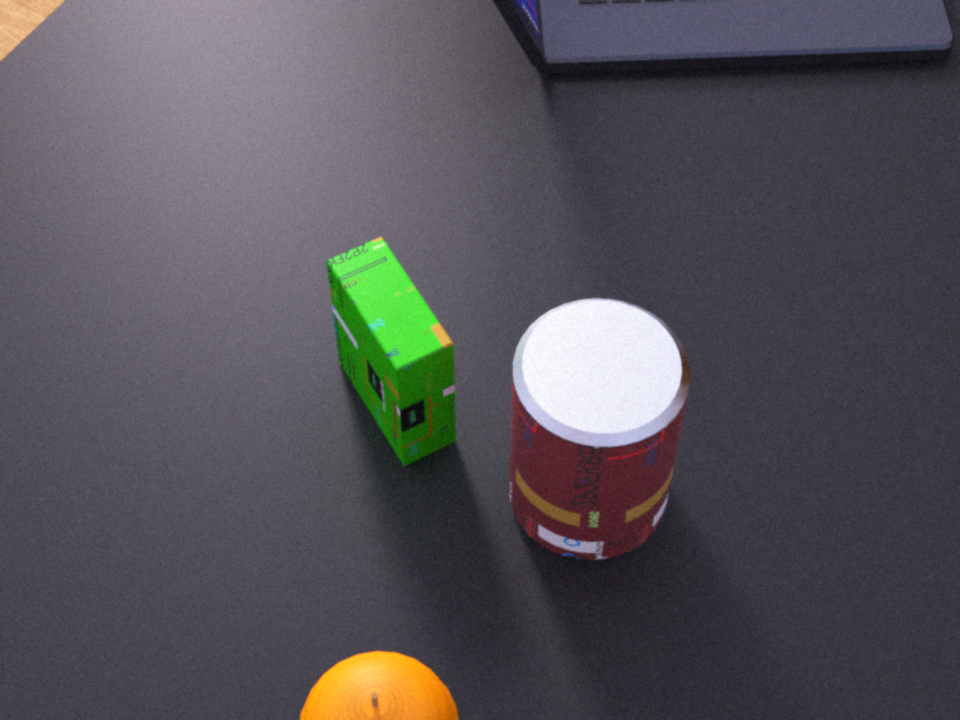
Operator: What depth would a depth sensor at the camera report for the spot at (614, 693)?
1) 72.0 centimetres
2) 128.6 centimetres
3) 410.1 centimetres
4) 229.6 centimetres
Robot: 1
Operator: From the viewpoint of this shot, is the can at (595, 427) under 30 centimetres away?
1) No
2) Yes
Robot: 1
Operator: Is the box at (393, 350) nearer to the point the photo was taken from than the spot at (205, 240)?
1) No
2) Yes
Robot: 2
